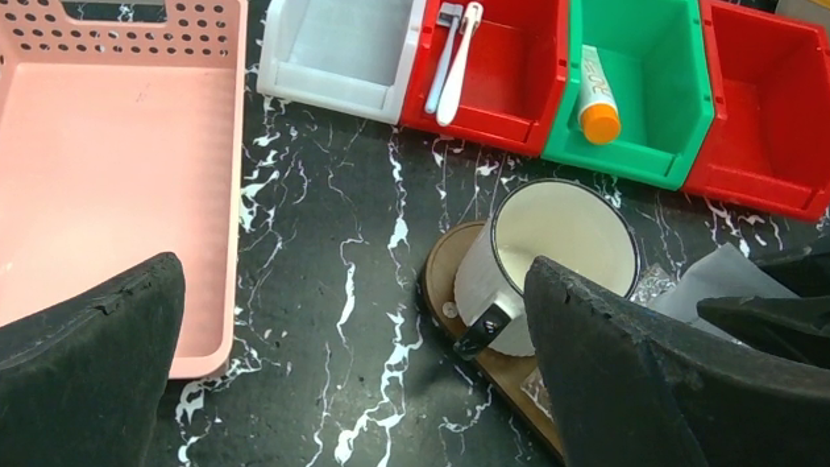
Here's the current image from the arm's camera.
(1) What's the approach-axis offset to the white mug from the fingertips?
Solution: 125 mm
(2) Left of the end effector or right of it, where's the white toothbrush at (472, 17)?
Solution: right
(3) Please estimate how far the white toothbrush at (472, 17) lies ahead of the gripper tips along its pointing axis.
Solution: 397 mm
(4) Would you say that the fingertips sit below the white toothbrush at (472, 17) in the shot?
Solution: yes
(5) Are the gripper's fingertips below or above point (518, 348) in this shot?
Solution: above
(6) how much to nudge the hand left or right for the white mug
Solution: 115 mm to the right
